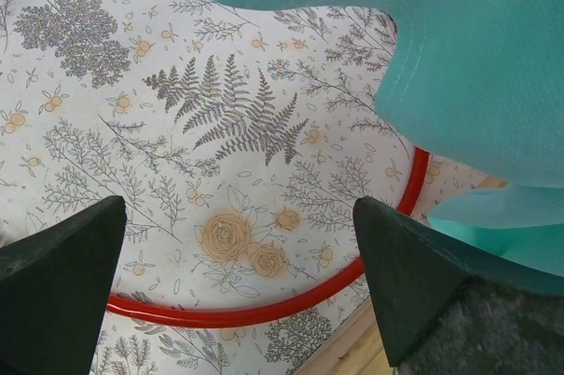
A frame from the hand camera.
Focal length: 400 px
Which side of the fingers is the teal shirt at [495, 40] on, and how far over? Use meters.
0.070 meters to the right
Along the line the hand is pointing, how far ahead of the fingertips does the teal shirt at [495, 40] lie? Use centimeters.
1.2 centimeters
